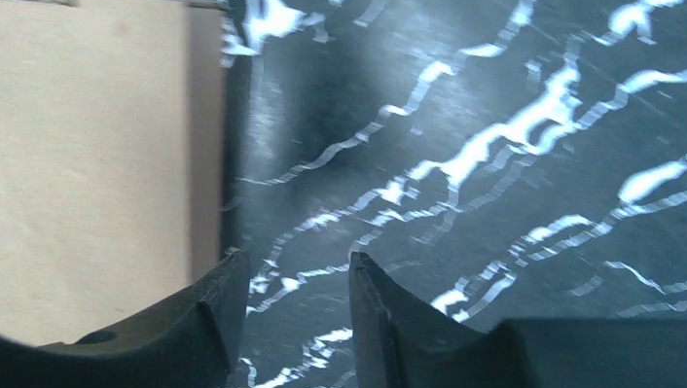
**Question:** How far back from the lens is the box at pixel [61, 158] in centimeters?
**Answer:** 13.0 centimeters

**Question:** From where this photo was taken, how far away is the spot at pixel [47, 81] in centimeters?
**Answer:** 12.1 centimeters

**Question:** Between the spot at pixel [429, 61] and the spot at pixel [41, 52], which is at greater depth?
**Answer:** the spot at pixel [429, 61]

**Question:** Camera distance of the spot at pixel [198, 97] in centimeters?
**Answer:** 14.6 centimeters

